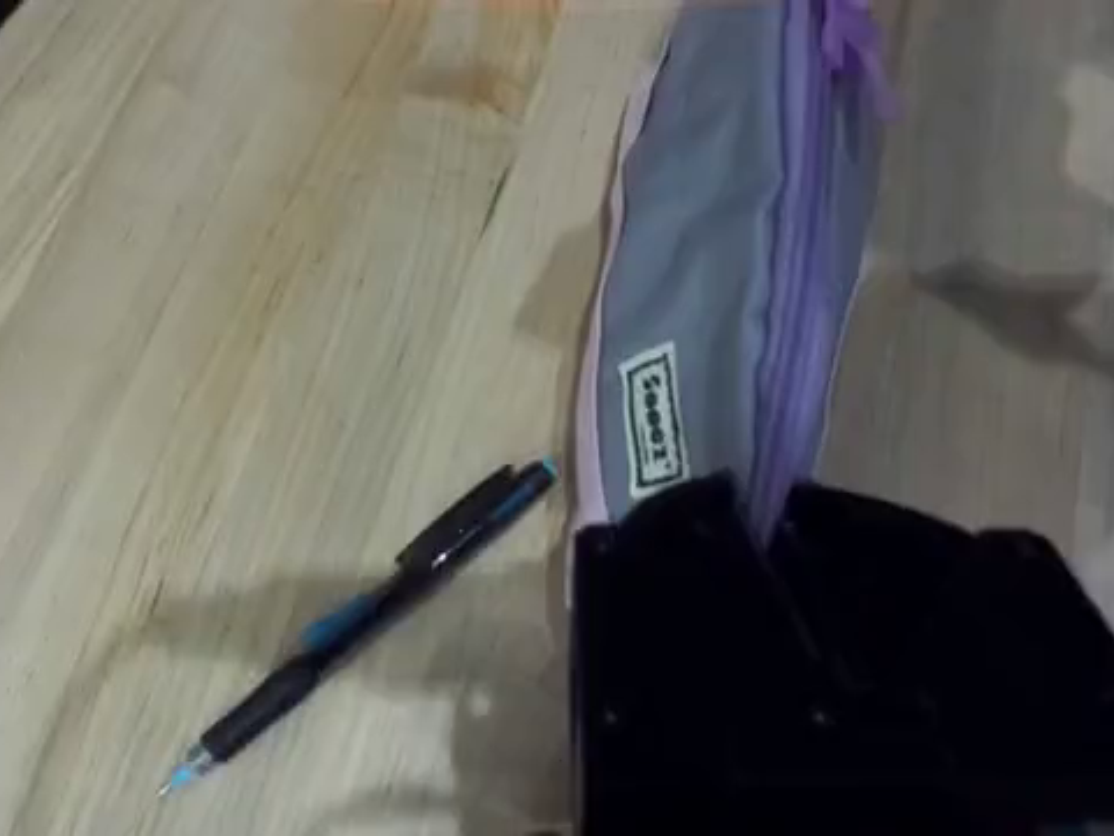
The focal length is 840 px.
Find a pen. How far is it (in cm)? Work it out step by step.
Position in the image: (493, 507)
Opposite edges: (160, 790), (546, 460)
Span in pixels = √((546 − 160)² + (790 − 460)²) = 508 px
True span ≈ 14.8 cm
Distance from the camera = focal length × true span ÷ span in pixels = 840 × 14.8 ÷ 508 = 24.5 cm
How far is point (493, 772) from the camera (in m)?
0.252
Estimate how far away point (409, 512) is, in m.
0.271
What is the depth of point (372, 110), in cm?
31.3
